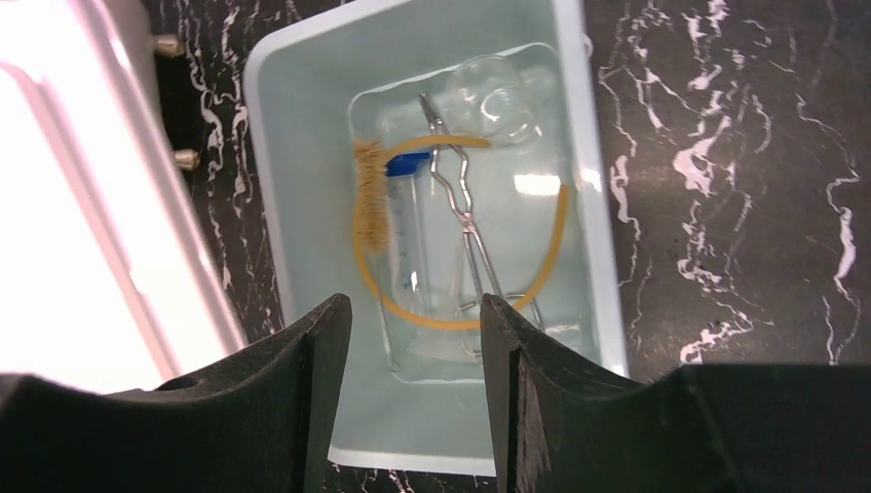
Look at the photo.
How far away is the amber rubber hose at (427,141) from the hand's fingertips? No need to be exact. 28 cm.
